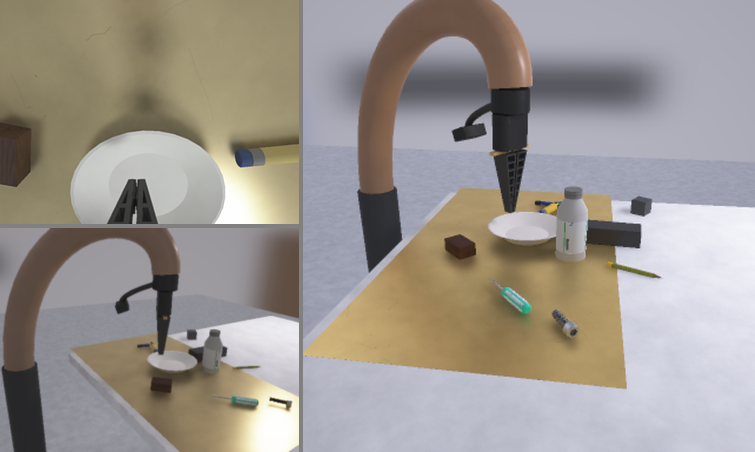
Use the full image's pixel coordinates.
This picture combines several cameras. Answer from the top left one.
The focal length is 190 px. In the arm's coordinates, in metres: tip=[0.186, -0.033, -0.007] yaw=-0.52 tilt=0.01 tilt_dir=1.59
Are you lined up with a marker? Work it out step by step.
Marker: at (267, 155)
Spot straight below the gripper: (139, 158)
Gap right in the picture ≈ 0.118 m
Gap up in the picture ≈ 0.009 m
Picture right, in the arm's axes = (cos(yaw), sin(yaw)) = (cos(-0.52), sin(-0.52)) = (0.868, -0.497)
Picture up, in the arm's axes = (-sin(yaw), cos(yaw)) = (0.497, 0.868)
Move = gap right × picture right + gap up × picture up = 0.118 × (0.868, -0.497) + 0.009 × (0.497, 0.868) = (0.107, -0.051) m
New position = tip + move = (0.186, -0.033) + (0.107, -0.051) = (0.293, -0.084) m
Distance to move = √(0.107² + (-0.051)²) = 0.119 m
Lined up (within 0.02 m)? 0.119 ≥ 0.02, so no
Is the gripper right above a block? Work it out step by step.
Block: at (14, 154)
Spot straight below the gripper: (139, 158)
Gap right in the picture ≈ -0.107 m
Gap up in the picture ≈ 0.016 m
Picture right, in the arm's axes = (cos(yaw), sin(yaw)) = (cos(-0.52), sin(-0.52)) = (0.868, -0.497)
Picture up, in the arm's axes = (-sin(yaw), cos(yaw)) = (0.497, 0.868)
Move = gap right × picture right + gap up × picture up = -0.107 × (0.868, -0.497) + 0.016 × (0.497, 0.868) = (-0.085, 0.067) m
New position = tip + move = (0.186, -0.033) + (-0.085, 0.067) = (0.101, 0.034) m
Distance to move = √((-0.085)² + 0.067²) = 0.108 m
Lined up (within 0.02 m)? 0.108 ≥ 0.02, so no
